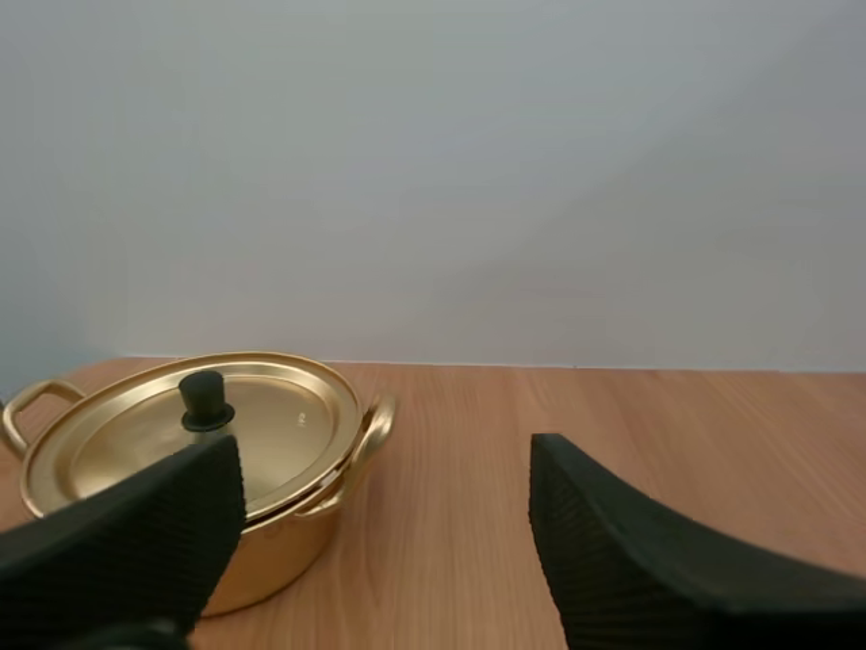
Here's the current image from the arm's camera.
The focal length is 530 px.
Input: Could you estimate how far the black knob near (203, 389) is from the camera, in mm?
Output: The camera is 281 mm from the black knob near (203, 389).
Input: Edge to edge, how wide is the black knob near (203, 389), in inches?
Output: That'd be about 0.8 in.
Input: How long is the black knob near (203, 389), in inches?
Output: Somewhere around 1.3 in.
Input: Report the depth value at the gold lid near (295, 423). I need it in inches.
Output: The depth is 11.7 in.
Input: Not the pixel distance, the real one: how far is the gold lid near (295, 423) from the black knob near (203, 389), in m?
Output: About 0.052 m.
